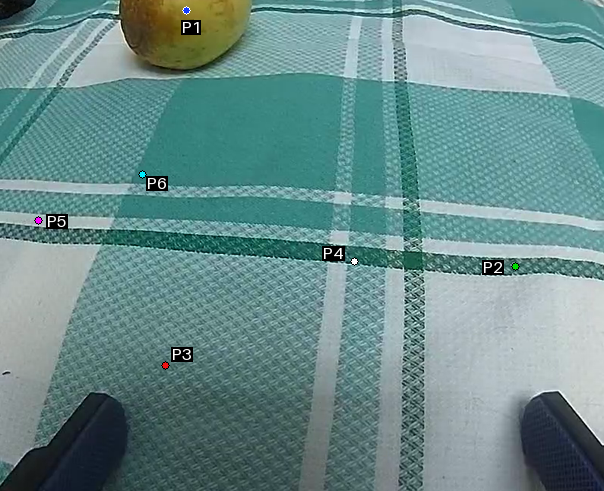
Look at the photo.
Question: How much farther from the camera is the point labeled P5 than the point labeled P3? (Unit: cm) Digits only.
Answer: 3.7

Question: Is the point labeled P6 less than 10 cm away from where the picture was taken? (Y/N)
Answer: N

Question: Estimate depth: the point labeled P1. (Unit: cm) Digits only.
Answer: 17.9

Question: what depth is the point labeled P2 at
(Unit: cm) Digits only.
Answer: 13.2

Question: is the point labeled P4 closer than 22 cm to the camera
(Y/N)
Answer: Y

